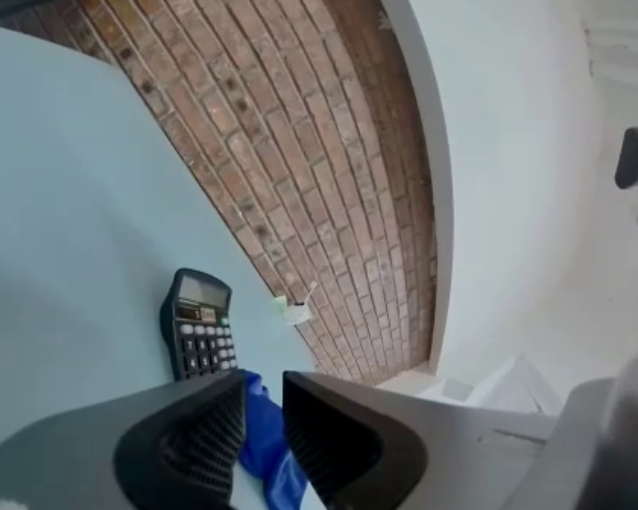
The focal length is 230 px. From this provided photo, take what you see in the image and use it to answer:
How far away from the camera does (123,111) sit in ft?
0.951

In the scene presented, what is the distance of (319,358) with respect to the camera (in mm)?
1158

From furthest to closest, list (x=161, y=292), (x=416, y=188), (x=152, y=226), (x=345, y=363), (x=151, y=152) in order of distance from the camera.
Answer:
(x=345, y=363)
(x=416, y=188)
(x=151, y=152)
(x=152, y=226)
(x=161, y=292)

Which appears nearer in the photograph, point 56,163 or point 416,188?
point 56,163

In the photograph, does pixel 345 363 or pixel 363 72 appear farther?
pixel 345 363

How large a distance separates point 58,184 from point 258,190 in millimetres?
522

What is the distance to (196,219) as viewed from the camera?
17.27 inches

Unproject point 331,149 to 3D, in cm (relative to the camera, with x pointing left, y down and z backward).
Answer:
(-4.6, -30.5, -64.5)

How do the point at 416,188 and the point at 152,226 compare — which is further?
the point at 416,188

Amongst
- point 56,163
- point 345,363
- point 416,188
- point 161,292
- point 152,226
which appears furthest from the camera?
point 345,363

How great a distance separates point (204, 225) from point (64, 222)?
35.7 centimetres

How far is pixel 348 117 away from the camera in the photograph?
61.5 cm

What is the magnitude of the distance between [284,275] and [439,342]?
1062 mm

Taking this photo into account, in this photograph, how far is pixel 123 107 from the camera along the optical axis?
29.4 centimetres

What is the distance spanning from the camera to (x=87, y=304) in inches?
4.71

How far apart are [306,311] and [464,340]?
1.127 meters

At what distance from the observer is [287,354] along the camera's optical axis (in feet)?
2.148

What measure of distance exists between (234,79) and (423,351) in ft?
5.840

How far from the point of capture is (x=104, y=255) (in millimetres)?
157

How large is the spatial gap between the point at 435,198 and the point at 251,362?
788 mm

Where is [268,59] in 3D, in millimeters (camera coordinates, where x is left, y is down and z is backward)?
(100, -493, -469)

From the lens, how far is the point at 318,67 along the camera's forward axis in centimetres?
52.0

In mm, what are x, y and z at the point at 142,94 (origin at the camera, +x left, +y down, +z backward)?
(406, -409, -387)
